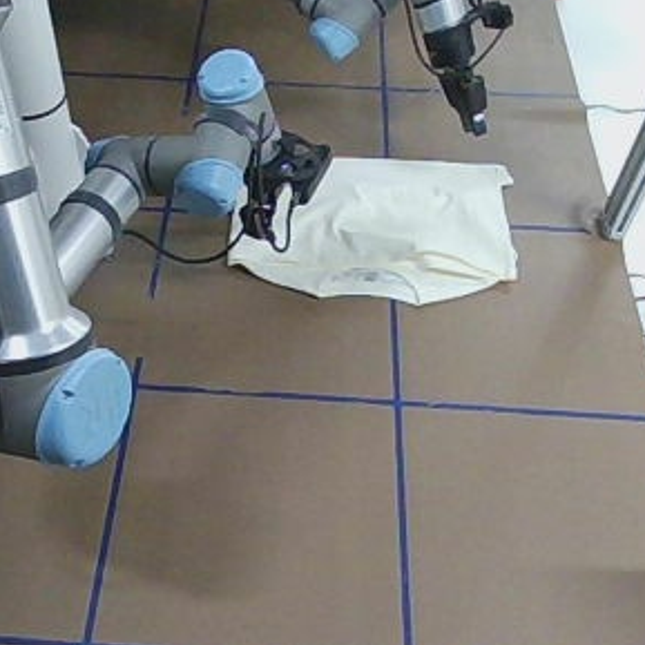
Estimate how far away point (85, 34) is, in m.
1.800
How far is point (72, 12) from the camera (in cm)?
185.4
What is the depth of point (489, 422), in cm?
121.4
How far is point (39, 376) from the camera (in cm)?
74.8
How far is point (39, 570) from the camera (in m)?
1.079
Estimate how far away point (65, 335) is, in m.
0.755
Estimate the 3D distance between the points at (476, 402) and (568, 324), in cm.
23.1
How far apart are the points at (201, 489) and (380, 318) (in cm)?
42.4
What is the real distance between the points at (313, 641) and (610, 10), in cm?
185.9
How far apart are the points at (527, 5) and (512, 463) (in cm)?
125.6
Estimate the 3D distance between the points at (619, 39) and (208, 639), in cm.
178.8
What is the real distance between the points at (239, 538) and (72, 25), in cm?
130.6
